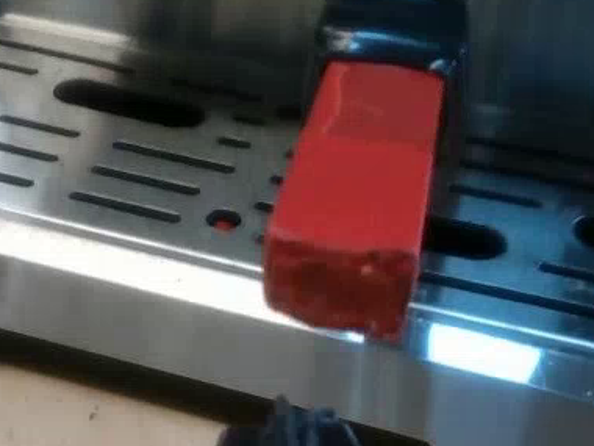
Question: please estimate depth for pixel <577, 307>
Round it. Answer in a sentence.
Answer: The estimated depth of pixel <577, 307> from the camera is 27cm.

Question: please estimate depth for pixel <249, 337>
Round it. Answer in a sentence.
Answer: The estimated depth of pixel <249, 337> from the camera is 27cm.

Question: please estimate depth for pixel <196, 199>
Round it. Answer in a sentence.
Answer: The estimated depth of pixel <196, 199> from the camera is 30cm.

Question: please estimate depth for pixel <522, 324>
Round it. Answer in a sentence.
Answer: The estimated depth of pixel <522, 324> from the camera is 26cm.

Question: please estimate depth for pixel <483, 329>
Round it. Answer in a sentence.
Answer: The estimated depth of pixel <483, 329> from the camera is 26cm.

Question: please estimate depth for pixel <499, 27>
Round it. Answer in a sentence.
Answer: The estimated depth of pixel <499, 27> from the camera is 33cm.

